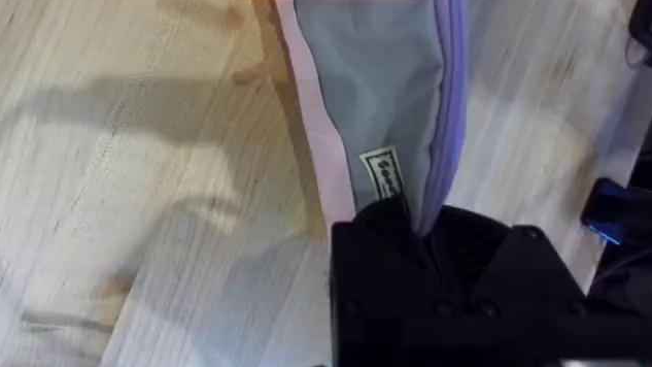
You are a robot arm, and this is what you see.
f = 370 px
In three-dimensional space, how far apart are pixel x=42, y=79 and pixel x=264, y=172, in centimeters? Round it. approximately 13 centimeters
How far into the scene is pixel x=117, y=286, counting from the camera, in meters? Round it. approximately 0.22 meters
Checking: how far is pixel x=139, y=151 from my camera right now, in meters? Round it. approximately 0.21 meters
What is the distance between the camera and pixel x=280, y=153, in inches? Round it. approximately 9 inches
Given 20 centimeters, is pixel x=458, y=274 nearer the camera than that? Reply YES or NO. YES
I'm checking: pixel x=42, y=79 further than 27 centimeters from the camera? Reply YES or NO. NO
